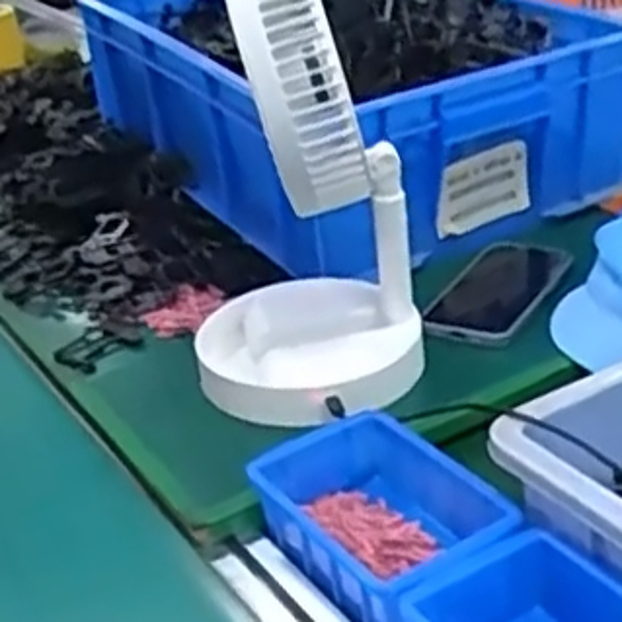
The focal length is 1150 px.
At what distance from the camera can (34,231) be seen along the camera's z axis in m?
1.06

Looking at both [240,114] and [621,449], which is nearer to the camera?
[621,449]

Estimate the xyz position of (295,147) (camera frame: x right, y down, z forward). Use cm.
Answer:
(-0.9, -9.5, 67.4)

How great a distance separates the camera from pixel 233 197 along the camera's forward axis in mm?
1036

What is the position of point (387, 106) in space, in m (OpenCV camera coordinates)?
(0.056, -0.150, 0.850)

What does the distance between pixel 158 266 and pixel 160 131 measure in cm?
27.1

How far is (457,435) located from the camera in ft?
2.50

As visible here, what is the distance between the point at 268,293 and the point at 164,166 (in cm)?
25.4

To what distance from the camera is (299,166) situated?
0.68 m

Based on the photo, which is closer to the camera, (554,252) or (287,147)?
(287,147)

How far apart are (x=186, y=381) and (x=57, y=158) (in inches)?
15.02

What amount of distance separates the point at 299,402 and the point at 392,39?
42.0 centimetres

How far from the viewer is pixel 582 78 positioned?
0.93 meters

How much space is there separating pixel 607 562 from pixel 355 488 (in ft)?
0.60

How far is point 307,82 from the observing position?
655mm

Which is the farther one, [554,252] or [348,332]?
[554,252]

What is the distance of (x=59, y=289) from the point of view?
3.176 ft

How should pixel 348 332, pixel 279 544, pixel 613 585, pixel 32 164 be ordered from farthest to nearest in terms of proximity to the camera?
pixel 32 164, pixel 348 332, pixel 279 544, pixel 613 585

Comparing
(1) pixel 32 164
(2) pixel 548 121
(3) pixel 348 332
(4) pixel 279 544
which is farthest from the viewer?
(1) pixel 32 164

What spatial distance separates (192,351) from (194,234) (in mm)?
195

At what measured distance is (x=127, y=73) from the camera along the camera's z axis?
1.22 m

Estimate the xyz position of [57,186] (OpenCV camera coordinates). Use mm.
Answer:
(-234, -115, 1080)

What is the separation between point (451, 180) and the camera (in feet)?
3.00
